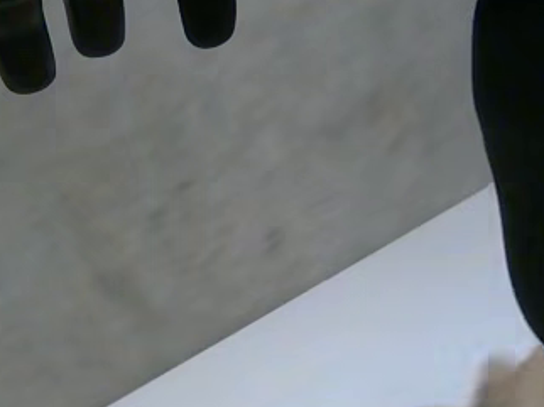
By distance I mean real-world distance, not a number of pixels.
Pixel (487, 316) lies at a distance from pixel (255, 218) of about 27.4 cm.
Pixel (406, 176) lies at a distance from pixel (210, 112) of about 27.5 cm.
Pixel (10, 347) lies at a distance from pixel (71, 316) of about 6.3 cm.
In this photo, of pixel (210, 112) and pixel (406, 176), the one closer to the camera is pixel (210, 112).
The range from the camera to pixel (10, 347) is 59.1 cm.
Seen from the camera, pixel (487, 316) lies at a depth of 54.8 cm.
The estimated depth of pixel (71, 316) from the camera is 62.1 cm.
